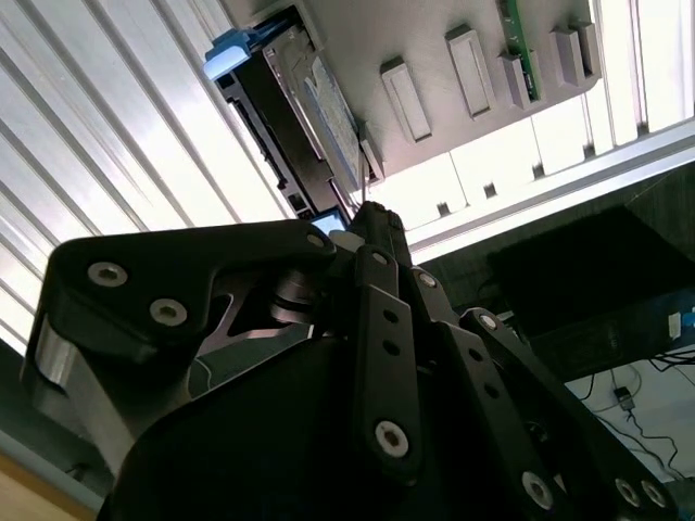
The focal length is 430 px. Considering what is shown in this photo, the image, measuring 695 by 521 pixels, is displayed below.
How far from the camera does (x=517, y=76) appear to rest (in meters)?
0.272

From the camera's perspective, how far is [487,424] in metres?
0.072

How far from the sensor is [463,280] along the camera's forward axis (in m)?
1.376

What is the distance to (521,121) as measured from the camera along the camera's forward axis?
0.317 m

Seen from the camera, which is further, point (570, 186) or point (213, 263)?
point (570, 186)

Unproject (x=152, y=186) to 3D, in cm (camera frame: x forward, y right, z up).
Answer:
(34.6, -15.7, 5.8)

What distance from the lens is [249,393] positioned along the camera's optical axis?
0.071 meters

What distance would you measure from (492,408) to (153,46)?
12.46 inches

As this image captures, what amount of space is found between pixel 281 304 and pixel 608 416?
203.1cm

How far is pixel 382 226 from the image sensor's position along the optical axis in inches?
5.65

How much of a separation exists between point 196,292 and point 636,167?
369 mm

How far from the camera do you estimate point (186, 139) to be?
0.326 m

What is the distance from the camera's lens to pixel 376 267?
0.371ft

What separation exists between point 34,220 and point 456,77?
1.180ft

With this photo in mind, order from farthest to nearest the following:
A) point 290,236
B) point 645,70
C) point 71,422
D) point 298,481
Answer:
point 645,70
point 290,236
point 71,422
point 298,481

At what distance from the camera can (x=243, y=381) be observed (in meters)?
0.073

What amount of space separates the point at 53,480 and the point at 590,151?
865mm

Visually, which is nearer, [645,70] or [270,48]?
[270,48]

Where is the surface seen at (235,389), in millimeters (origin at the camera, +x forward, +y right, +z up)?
(71, -18, -22)

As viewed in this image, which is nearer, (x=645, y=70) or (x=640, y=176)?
(x=645, y=70)

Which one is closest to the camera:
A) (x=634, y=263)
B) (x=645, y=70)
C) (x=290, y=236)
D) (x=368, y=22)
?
(x=290, y=236)

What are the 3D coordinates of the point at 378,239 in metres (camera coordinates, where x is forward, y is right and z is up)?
(0.136, 0.010, 0.006)

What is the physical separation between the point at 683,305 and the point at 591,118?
3.033ft
